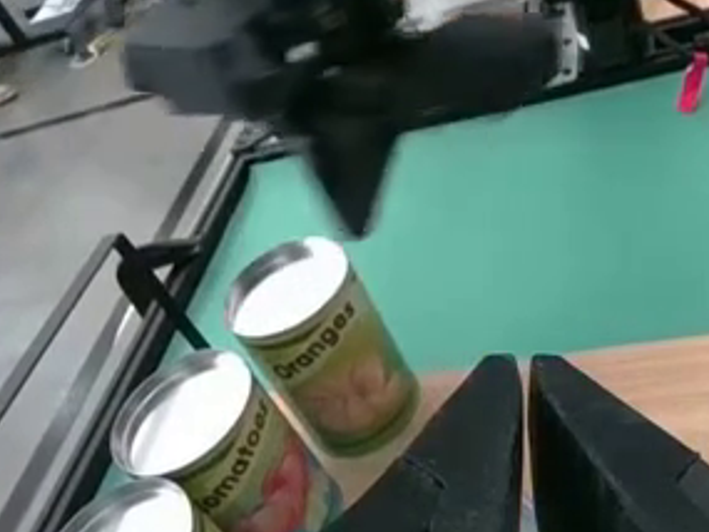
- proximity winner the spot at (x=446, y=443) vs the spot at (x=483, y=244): the spot at (x=446, y=443)
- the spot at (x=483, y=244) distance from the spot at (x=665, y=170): 14.2 cm
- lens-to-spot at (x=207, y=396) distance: 36.4 cm
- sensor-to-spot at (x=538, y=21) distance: 28.1 cm
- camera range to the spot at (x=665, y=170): 55.9 cm
